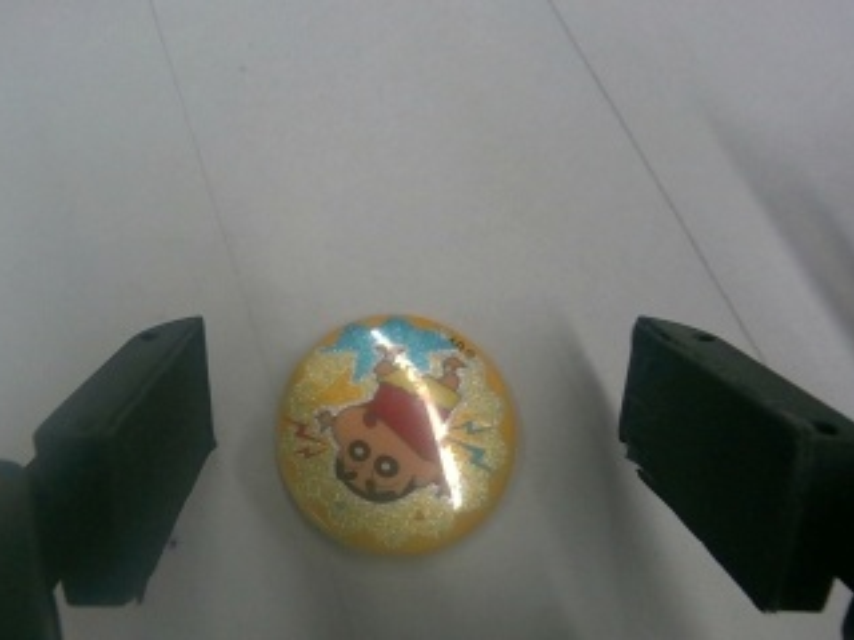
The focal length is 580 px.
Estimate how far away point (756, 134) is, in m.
0.128
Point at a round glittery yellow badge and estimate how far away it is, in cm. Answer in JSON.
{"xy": [396, 446], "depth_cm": 10.4}
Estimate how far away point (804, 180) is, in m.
0.124
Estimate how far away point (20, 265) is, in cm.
12.5
